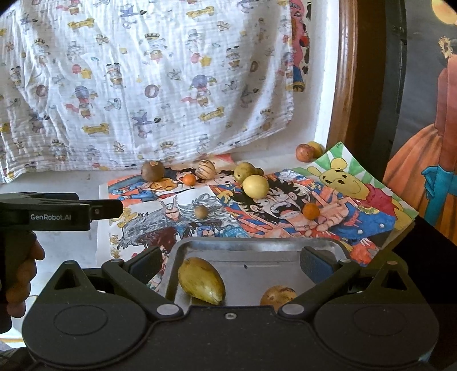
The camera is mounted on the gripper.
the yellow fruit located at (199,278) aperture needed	2.7in
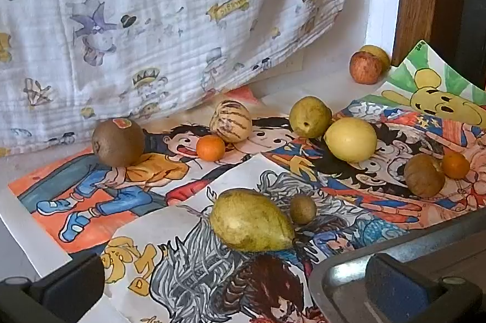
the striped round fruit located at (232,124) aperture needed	2.0in
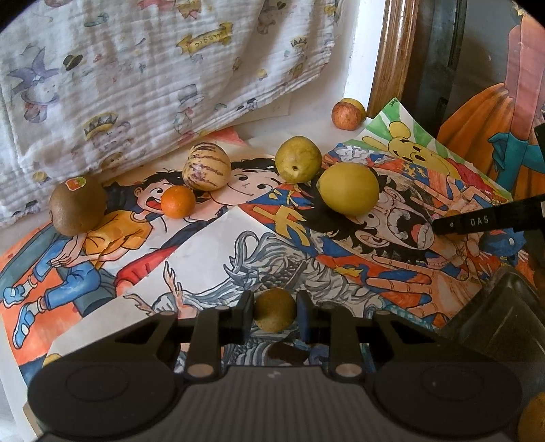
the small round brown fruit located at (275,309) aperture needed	1.0in
